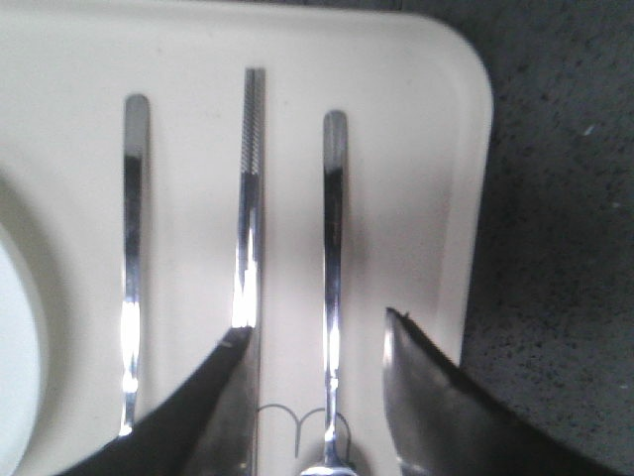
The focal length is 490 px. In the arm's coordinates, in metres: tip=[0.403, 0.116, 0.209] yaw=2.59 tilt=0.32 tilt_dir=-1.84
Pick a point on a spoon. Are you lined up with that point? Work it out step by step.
Spoon: pixel (335, 128)
Going straight down, the gripper lands at: (343, 291)
Offset right in the picture ≈ -0.001 m
Offset up in the picture ≈ 0.067 m
Picture right, in the arm's axes = (cos(yaw), sin(yaw)) = (cos(2.59), sin(2.59)) = (-0.852, 0.524)
Picture up, in the arm's axes = (-sin(yaw), cos(yaw)) = (-0.524, -0.852)
Move = offset right * picture right + offset up * picture up = -0.001 * (-0.852, 0.524) + 0.067 * (-0.524, -0.852) = (-0.034, -0.058) m
Goal = tip + move = (0.403, 0.116) + (-0.034, -0.058) = (0.369, 0.058) m
Distance to move = sqrt((-0.034)^2 + (-0.058)^2) = 0.067 m
Lined up (within 0.02 m)? 0.067 >= 0.02, so no
